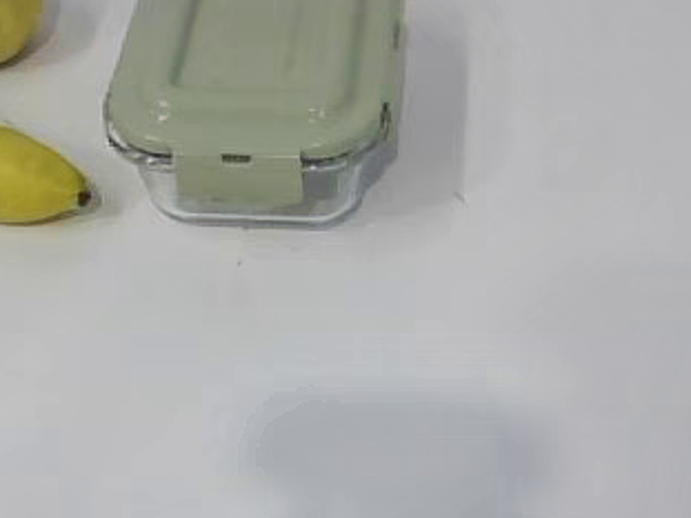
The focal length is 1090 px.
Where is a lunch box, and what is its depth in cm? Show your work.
Location: (261, 70)
Edge pixels: (112, 75), (403, 75)
Size in pixels = 403 - 112 = 291 px
Real size: about 10.9 cm
Distance = focal length * real size / size in pixels = 1090 * 10.9 / 291 = 40.8 cm
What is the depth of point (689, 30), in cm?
51.0
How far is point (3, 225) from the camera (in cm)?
44.7
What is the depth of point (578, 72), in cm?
49.4
